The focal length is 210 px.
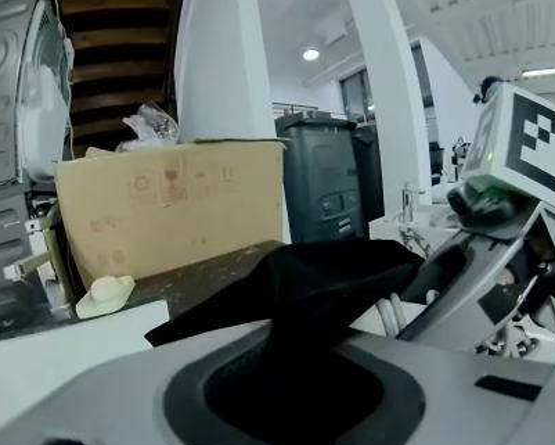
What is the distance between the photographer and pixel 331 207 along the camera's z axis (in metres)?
1.104

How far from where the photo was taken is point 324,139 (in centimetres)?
105.6

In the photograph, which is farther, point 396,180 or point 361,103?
point 361,103

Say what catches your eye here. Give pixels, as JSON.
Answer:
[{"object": "bag", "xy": [313, 282]}]

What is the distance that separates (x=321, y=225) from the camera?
108.2 cm

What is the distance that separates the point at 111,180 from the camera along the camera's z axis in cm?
34.7

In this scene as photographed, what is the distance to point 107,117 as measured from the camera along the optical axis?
5.304ft

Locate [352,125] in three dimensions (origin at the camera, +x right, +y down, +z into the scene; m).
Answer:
(0.443, -0.579, 1.129)

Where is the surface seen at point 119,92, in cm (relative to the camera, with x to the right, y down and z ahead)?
(-146.7, -118.7, 147.7)

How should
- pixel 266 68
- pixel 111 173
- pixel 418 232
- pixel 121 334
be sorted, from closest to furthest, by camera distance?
pixel 121 334 → pixel 111 173 → pixel 418 232 → pixel 266 68

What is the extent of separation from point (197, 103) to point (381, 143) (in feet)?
4.302

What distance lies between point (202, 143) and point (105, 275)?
35.4cm

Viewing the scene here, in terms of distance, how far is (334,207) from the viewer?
3.663 feet

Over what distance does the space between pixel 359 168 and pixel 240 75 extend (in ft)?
3.413

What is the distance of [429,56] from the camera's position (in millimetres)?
3269

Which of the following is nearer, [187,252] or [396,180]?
[187,252]

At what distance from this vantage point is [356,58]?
437.4 cm

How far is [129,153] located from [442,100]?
5.610 m
